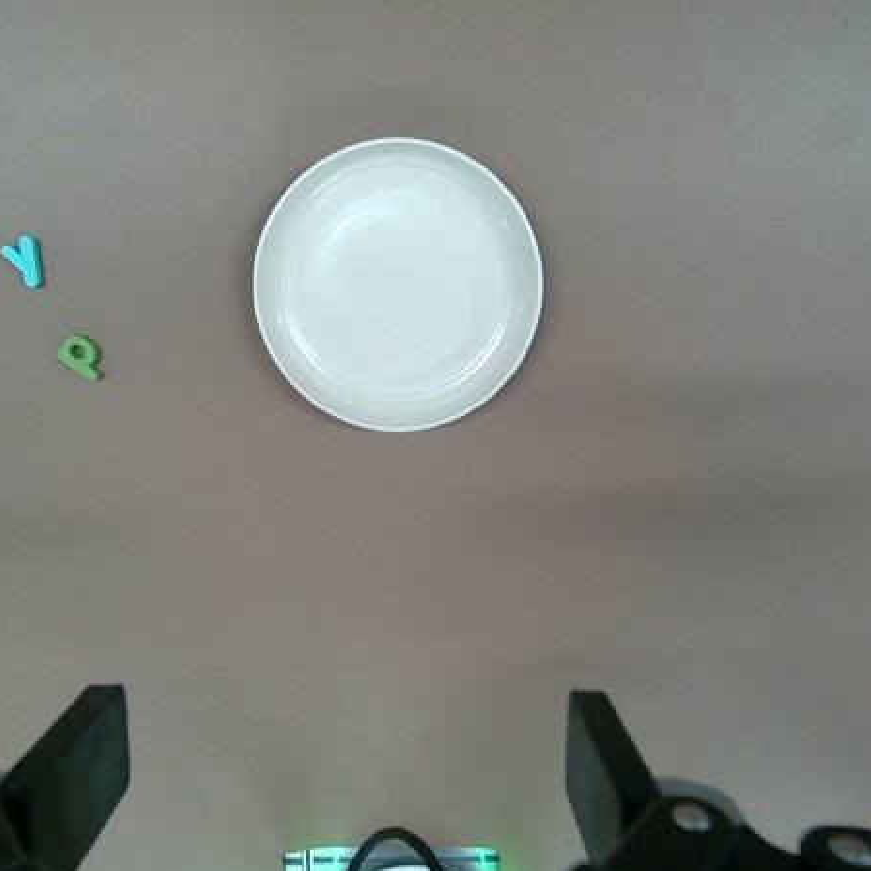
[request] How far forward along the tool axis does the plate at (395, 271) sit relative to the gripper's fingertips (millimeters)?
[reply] 382
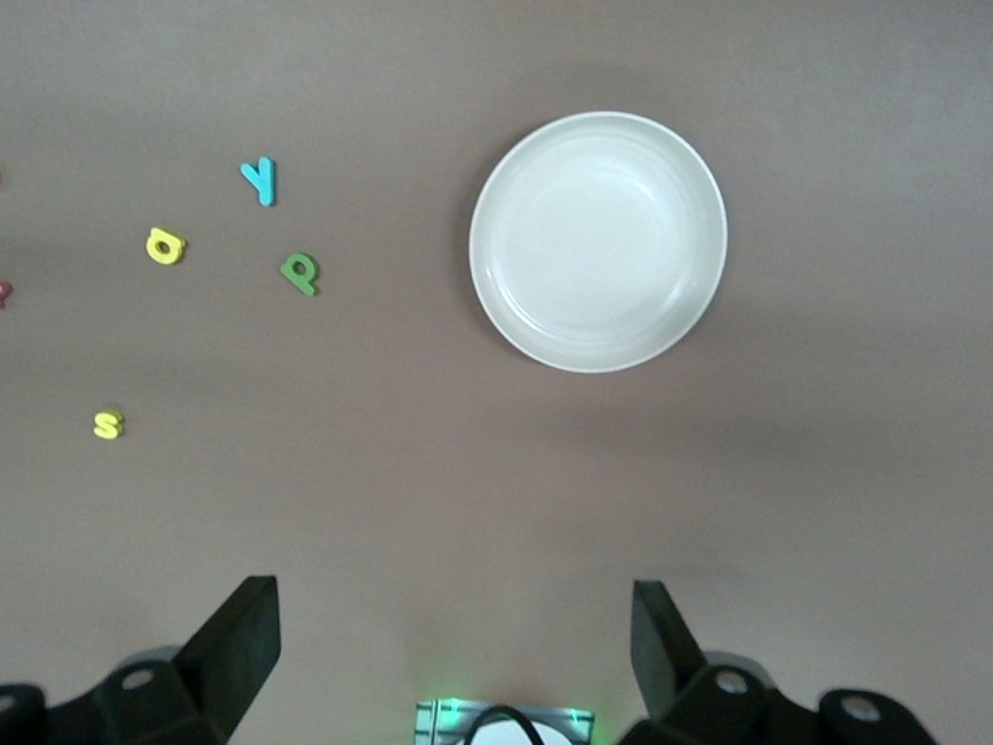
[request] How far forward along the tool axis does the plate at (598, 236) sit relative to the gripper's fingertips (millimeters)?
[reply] 329
